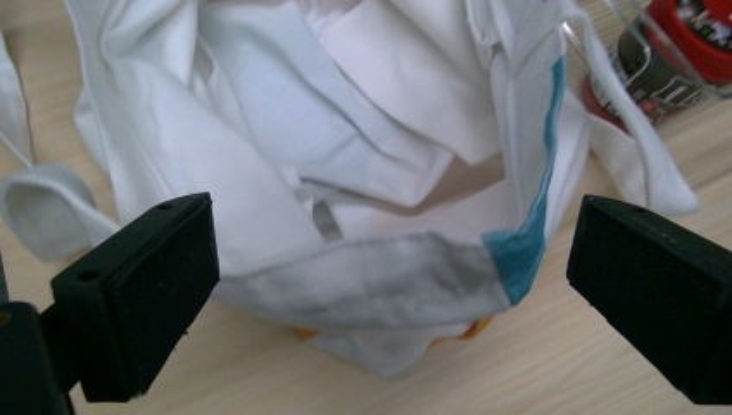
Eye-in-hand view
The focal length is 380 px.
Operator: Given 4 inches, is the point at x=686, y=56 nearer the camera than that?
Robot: No.
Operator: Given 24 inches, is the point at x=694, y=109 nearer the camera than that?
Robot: Yes.
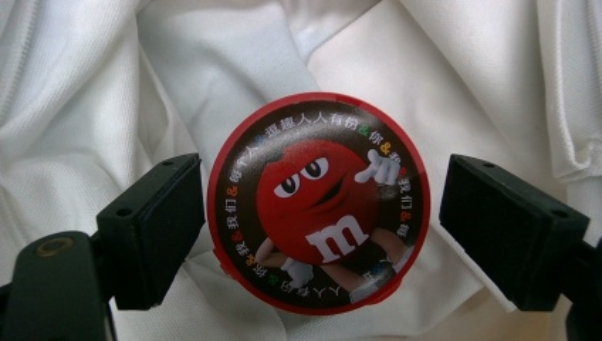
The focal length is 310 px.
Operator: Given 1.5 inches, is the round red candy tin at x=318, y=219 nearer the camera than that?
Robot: No.
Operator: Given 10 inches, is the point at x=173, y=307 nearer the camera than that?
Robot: Yes.
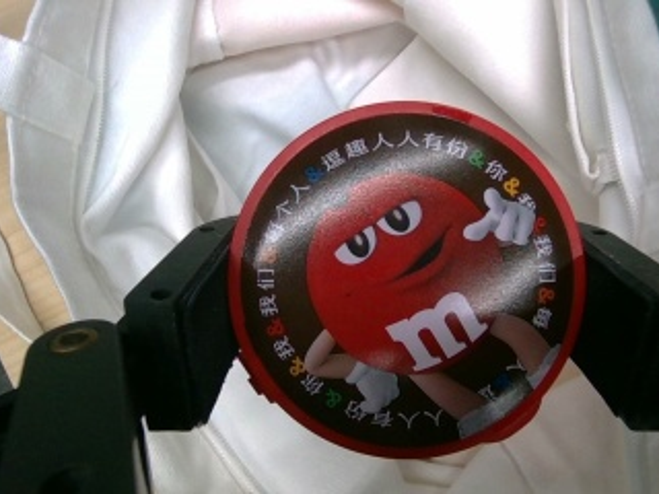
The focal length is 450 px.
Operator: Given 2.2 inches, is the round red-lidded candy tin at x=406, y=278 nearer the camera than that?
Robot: No.
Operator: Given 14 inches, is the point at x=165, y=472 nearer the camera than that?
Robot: Yes.
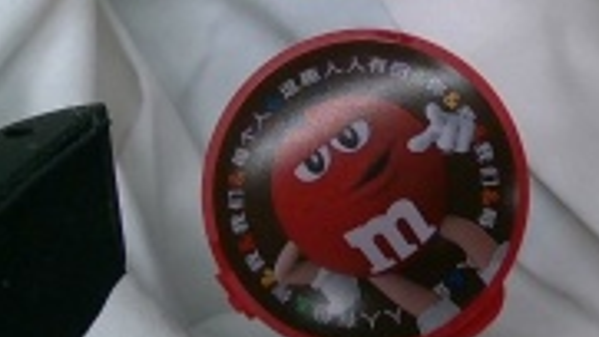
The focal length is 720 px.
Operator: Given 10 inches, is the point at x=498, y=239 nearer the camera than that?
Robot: Yes.
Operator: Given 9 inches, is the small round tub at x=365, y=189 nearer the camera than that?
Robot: Yes.
